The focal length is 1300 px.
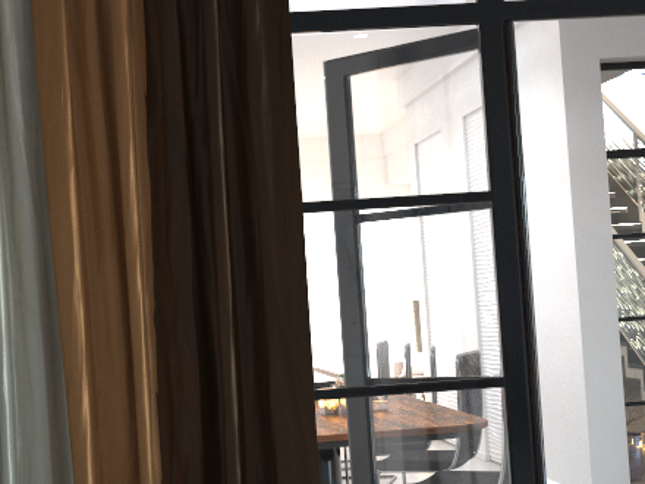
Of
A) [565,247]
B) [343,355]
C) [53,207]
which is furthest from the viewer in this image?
[565,247]

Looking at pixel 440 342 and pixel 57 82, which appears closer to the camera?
pixel 57 82

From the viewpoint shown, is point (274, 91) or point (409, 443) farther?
point (409, 443)

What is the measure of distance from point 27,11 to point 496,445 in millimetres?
1713

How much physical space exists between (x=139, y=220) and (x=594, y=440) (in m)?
5.36

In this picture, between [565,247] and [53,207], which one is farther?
[565,247]

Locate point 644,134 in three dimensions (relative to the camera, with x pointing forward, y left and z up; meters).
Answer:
(8.34, -2.00, 0.67)

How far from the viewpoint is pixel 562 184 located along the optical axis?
8.20 m

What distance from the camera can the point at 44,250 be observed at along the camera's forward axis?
3.20 meters

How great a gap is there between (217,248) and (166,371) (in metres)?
0.33

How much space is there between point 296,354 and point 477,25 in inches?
44.4

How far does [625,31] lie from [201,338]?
5.60m

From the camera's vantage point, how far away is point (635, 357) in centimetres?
826

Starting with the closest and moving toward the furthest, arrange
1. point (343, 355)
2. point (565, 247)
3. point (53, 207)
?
point (53, 207) → point (343, 355) → point (565, 247)

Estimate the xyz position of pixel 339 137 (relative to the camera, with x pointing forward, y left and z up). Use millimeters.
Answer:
(3597, -44, 288)

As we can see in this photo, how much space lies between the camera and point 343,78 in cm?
361

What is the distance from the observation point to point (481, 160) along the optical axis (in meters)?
3.66

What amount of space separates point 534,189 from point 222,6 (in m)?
5.72

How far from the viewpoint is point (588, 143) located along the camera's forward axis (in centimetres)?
809

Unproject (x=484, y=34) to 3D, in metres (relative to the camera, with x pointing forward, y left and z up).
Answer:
(3.66, -0.44, 0.57)

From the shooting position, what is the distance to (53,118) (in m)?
3.17

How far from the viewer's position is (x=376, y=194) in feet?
11.8

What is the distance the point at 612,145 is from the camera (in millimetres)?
8304
